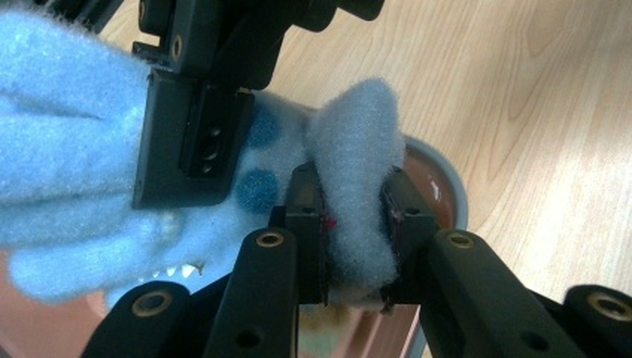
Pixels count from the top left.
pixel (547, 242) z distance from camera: 20.0 centimeters
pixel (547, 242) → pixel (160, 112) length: 22.7 centimeters
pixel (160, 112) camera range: 7.5 centimeters
